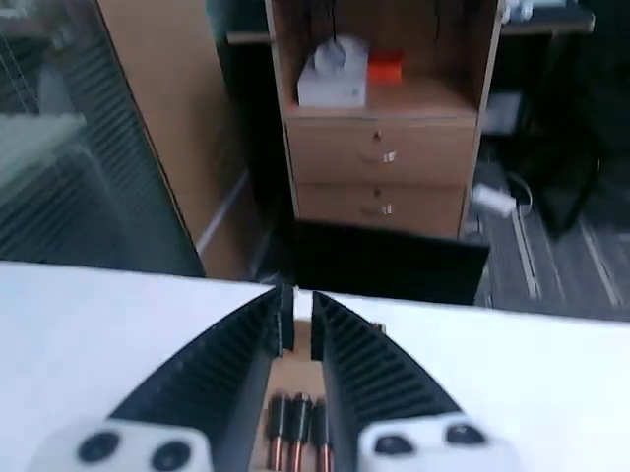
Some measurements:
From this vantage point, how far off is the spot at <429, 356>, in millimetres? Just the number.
456
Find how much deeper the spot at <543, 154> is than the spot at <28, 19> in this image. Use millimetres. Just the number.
723
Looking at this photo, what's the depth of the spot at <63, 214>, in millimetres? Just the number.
835
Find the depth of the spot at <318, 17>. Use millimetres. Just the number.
1082
